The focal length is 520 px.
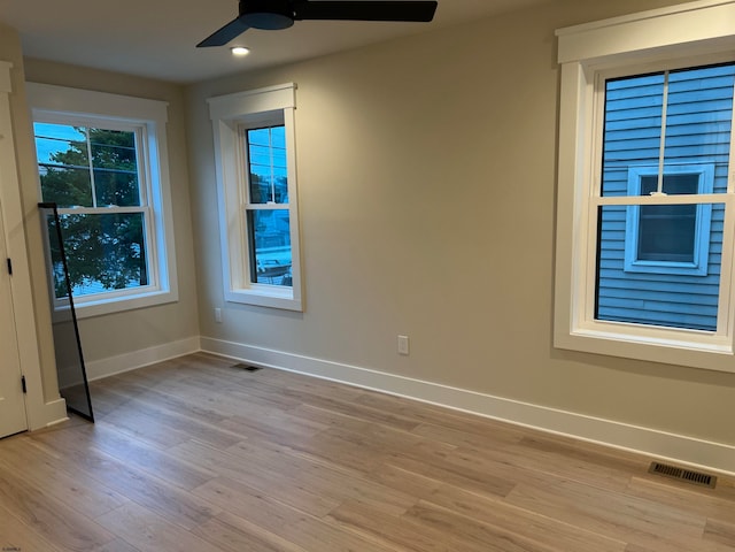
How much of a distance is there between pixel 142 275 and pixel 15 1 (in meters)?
2.43

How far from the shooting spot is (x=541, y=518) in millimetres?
2260

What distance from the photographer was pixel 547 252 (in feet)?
9.79

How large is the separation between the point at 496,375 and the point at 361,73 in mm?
2197

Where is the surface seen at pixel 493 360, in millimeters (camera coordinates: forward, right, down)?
(3266, 785, 527)

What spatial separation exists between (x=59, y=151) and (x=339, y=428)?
3.00 meters

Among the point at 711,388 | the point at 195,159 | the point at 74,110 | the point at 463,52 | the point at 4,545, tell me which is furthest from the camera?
the point at 195,159

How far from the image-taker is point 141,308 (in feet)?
14.8

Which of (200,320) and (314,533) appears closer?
(314,533)

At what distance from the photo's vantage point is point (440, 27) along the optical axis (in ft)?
10.3

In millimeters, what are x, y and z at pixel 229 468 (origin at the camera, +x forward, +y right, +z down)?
(2748, -727, 1011)

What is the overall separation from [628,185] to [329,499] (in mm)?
2255

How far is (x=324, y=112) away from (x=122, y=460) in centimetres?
259

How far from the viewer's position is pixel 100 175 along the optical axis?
426 cm

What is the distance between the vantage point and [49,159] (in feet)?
13.0

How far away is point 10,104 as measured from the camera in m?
3.07

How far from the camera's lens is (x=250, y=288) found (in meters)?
4.67

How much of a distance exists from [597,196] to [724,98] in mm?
722

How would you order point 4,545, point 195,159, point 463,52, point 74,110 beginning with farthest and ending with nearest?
point 195,159 → point 74,110 → point 463,52 → point 4,545

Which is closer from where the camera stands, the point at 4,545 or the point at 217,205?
the point at 4,545

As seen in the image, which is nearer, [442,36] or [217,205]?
[442,36]

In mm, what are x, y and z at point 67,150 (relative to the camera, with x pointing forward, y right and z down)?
(4051, -2326, -974)

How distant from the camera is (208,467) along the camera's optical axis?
276 cm
